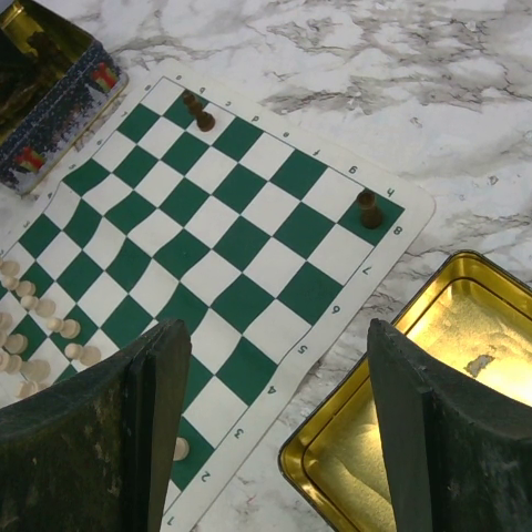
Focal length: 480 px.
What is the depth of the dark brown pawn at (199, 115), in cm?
43.6
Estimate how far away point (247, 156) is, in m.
0.421
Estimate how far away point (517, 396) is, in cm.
29.1
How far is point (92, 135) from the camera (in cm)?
49.2
